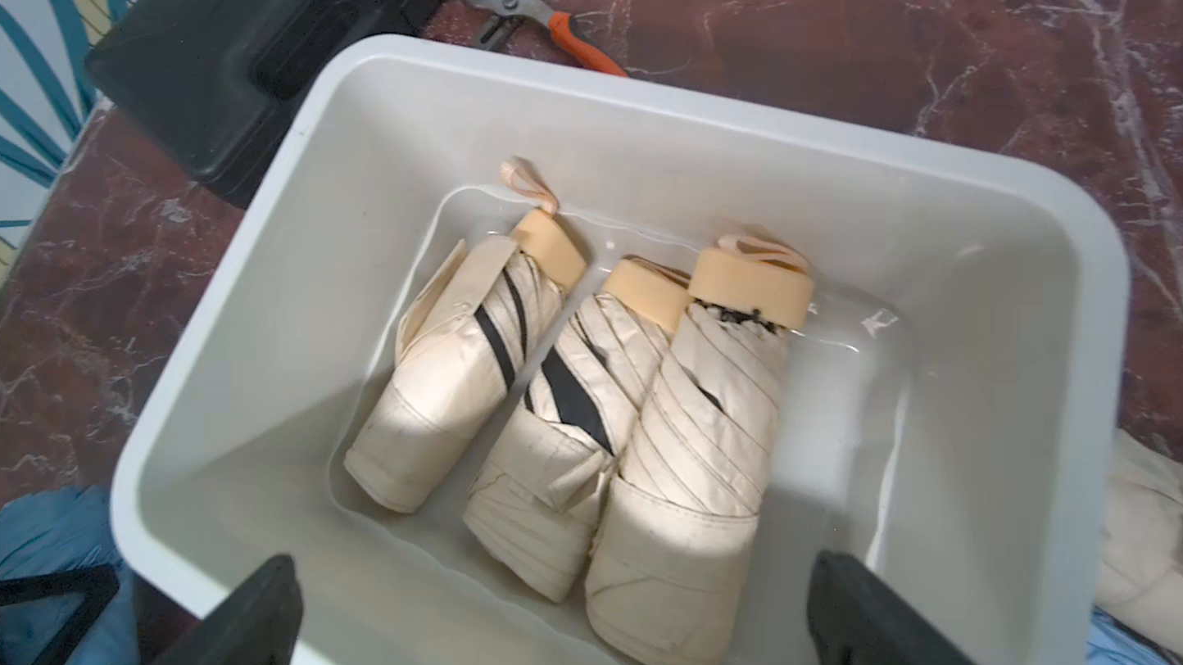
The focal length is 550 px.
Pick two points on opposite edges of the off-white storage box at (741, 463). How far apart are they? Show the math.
Actual size ≈ 29.7 cm
Endpoints: (172, 356), (1098, 530)
Size in the image = √((1098 − 172)² + (530 − 356)²) = 942 px
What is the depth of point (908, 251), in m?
0.210
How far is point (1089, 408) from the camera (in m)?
0.144
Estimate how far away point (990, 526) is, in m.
0.156
